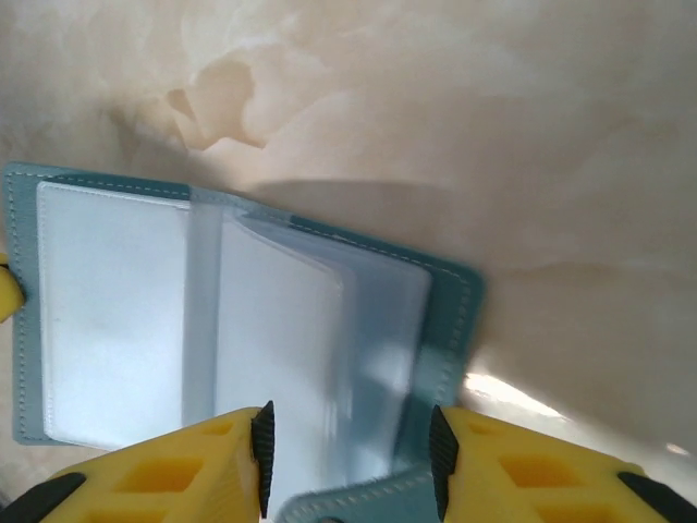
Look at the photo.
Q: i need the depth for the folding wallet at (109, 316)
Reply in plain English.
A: Along the camera's viewing axis, the folding wallet at (109, 316) is 14.4 centimetres out.
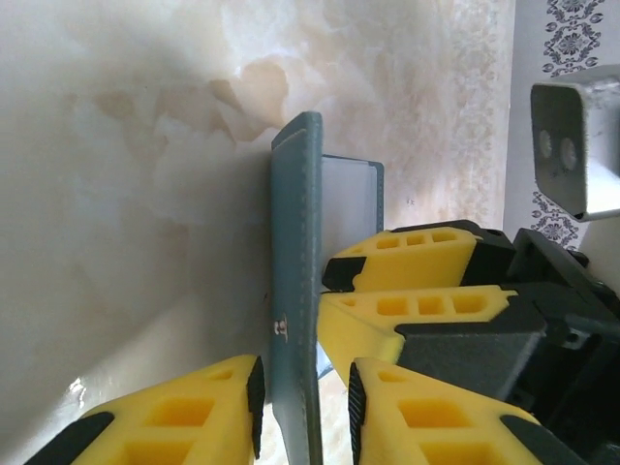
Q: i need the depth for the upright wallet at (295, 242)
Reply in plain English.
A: Along the camera's viewing axis, the upright wallet at (295, 242) is 10.1 centimetres out.
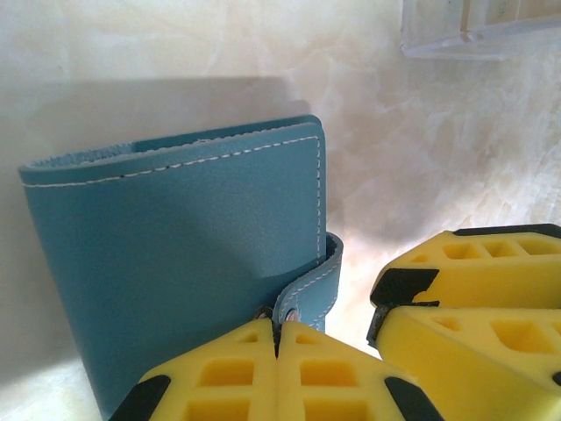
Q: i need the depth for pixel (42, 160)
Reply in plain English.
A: Along the camera's viewing axis, pixel (42, 160) is 7.3 centimetres out.
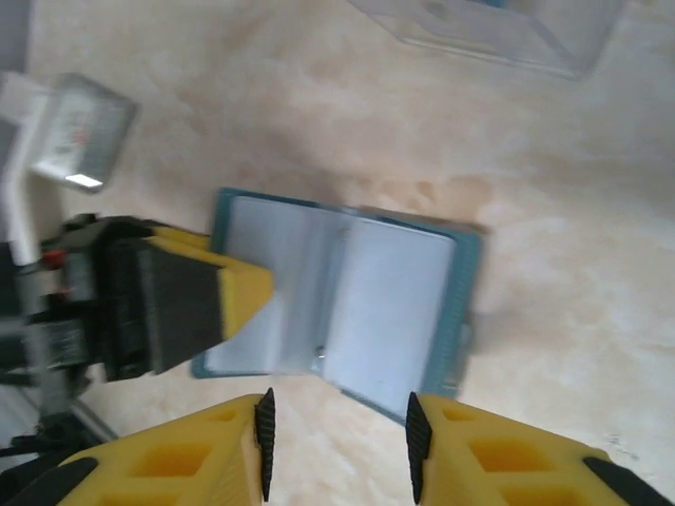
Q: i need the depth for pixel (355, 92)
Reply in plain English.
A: Along the camera's viewing axis, pixel (355, 92) is 23.8 centimetres out.
